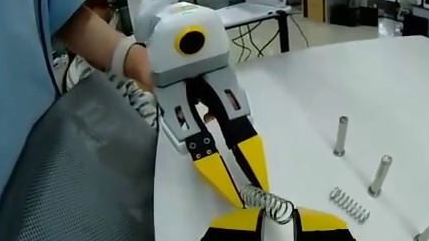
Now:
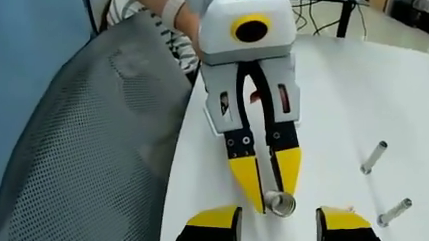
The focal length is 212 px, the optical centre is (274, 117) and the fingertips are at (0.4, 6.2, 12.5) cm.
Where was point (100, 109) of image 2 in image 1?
[75, 164]
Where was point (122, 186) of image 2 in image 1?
[111, 235]
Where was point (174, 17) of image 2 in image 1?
[123, 63]
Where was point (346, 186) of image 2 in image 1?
[323, 171]
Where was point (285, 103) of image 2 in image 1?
[234, 103]
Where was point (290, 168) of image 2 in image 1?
[256, 156]
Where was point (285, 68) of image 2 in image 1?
[228, 76]
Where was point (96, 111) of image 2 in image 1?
[72, 166]
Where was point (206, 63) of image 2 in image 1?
[158, 86]
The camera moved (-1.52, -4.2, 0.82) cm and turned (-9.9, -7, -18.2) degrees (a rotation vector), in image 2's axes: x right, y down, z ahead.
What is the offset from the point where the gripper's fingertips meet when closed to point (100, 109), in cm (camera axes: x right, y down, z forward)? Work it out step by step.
Same point in image 1: (75, 164)
Lens distortion: too large to triangulate
Depth ≈ 19.0 cm
Right of the camera ≈ -20.7 cm
Down from the camera ≈ -0.9 cm
From the fingertips = (right, down, depth) - fingertips = (-20.7, -0.9, 19.0) - (0.4, 6.2, 12.5) = (-21.1, -7.1, 6.5) cm
Between the fingers? no
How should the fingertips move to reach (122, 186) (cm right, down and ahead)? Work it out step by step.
Same point in image 1: (111, 235)
Lens distortion: significant, but it mostly cancels in the depth
Corrected for the turn = (111, 235) rotated by (9.9, 7, 18.2) degrees = (137, 140)
Disparity in y = 140 - 186 = -46 px
Pixels from centre = 140 - 117 = 23 px
Depth = (focal length · move down - pixels from centre · move ahead) / disparity = (212 · (-4.2) - 23 · 0.82) / (-46) = (-890.4 - 18.86) / (-46) = -909.26 / (-46) = 19.8 cm
Right of the camera ≈ -18.3 cm
Down from the camera ≈ 8.3 cm
From the fingertips = (right, down, depth) - fingertips = (-18.3, 8.3, 19.8) - (0.4, 6.2, 12.5) = (-18.7, 2.1, 7.3) cm
Between the fingers? no
